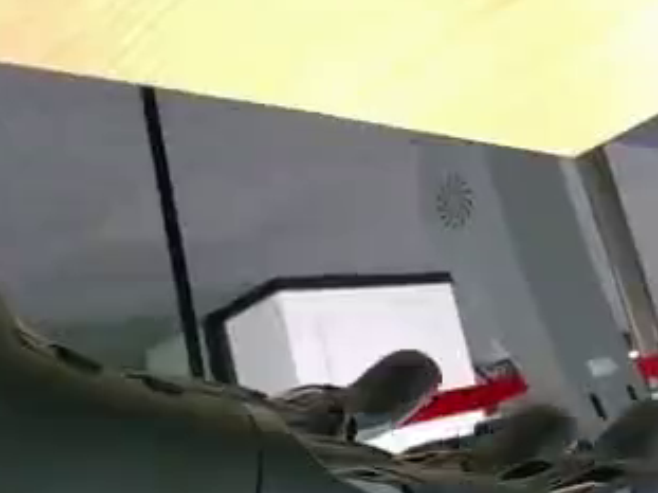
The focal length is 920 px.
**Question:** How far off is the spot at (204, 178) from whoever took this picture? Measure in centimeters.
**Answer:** 261cm

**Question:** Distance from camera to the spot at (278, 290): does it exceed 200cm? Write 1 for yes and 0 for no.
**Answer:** 1

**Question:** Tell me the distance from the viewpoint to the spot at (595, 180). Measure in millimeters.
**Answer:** 2107mm

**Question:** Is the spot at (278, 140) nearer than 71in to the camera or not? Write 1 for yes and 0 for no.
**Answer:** 0

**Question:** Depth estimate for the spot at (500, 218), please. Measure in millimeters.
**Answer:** 1507mm

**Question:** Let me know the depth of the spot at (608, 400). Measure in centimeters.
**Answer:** 144cm

